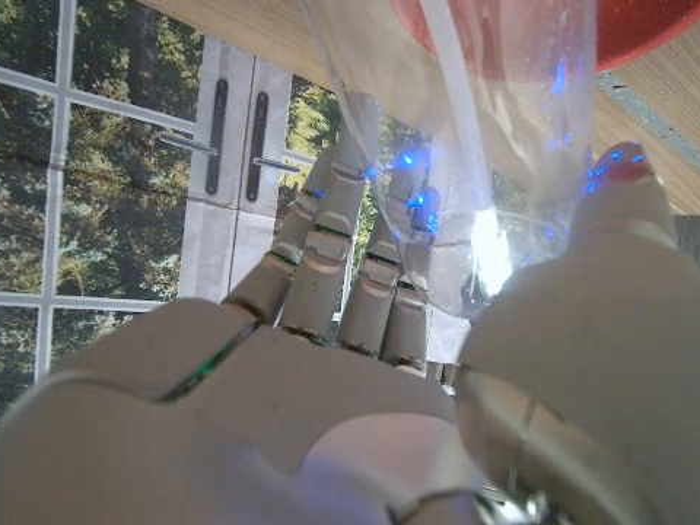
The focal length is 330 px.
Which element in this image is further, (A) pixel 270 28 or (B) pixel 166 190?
(B) pixel 166 190

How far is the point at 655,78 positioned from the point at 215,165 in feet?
1.537

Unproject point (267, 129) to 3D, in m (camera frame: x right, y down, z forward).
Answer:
(-0.104, -0.160, 0.444)

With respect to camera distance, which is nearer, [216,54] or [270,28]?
[270,28]

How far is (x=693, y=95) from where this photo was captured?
0.281 meters

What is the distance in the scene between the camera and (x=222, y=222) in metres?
0.435

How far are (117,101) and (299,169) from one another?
20.2cm

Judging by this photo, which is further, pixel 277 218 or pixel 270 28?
pixel 277 218

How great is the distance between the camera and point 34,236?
376 millimetres

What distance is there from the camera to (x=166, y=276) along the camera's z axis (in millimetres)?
421

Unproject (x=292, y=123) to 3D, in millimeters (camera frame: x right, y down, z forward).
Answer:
(-74, -172, 455)

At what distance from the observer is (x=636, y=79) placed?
281mm

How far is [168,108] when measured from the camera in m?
0.404

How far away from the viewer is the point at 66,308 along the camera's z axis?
15.40 inches

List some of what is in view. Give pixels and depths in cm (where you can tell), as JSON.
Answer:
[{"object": "red bowl", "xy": [640, 26], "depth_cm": 17.6}, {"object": "clear bottle", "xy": [496, 131]}]

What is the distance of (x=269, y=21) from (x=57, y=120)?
0.237 metres

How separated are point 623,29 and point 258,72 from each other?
0.383 meters

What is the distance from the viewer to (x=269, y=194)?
45.2cm
